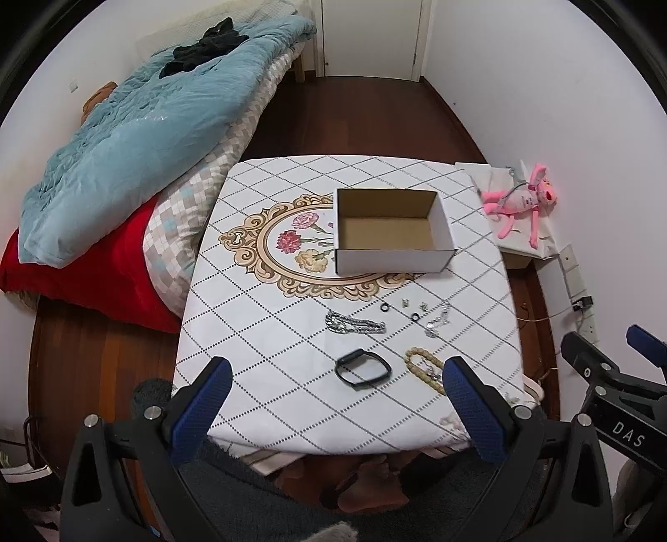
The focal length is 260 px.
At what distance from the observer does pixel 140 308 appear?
497 mm

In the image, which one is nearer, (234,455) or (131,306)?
(234,455)

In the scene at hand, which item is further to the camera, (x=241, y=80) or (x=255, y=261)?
(x=241, y=80)

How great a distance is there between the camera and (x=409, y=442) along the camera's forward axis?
29.1 cm

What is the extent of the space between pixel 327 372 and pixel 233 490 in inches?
8.64

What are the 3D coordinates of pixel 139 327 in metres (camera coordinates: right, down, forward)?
(-0.779, 0.176, 0.783)

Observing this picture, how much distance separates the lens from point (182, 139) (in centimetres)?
41.7

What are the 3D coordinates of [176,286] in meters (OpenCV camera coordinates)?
(-0.312, 0.005, 0.430)

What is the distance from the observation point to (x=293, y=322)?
0.367 m

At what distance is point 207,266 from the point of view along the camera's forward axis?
0.407 meters

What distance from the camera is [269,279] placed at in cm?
39.7

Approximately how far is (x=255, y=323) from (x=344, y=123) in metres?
1.406

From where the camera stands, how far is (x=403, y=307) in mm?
376

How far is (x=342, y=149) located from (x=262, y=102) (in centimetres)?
56.3

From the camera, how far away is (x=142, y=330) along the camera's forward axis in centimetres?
77.9

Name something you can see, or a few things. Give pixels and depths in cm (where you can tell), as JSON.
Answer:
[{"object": "black band", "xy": [362, 369]}, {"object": "patterned tablecloth", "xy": [271, 334], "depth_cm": 36.0}, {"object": "thin silver necklace", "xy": [438, 321]}, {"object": "wooden bead bracelet", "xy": [423, 367]}, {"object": "blue quilt", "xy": [138, 138], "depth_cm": 34.7}, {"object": "silver chain bracelet", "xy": [354, 324]}]

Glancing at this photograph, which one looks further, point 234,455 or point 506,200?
point 506,200

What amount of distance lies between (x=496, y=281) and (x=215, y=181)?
627 millimetres
